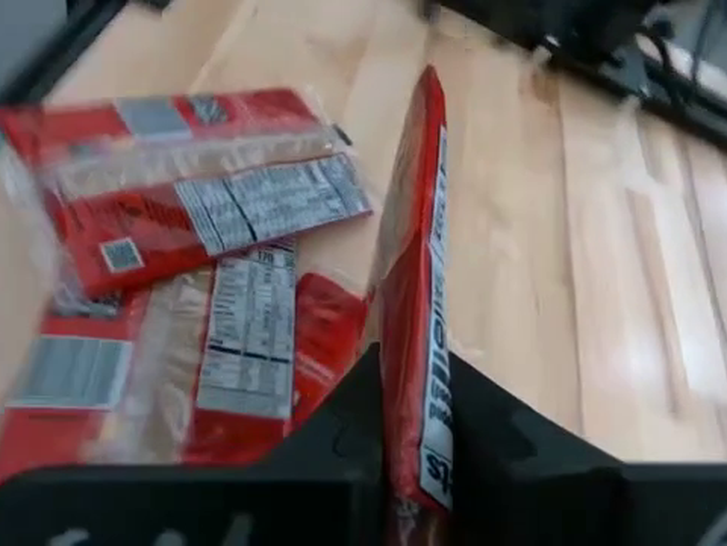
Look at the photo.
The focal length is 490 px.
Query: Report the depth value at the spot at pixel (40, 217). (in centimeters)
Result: 20.0 cm
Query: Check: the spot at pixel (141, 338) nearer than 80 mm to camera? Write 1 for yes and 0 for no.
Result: 0
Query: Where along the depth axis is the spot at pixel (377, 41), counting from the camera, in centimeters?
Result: 39.7 cm
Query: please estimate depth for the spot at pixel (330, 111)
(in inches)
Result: 13.3 in
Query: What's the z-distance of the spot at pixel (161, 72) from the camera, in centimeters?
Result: 29.9 cm
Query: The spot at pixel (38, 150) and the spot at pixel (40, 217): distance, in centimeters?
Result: 3.4 cm
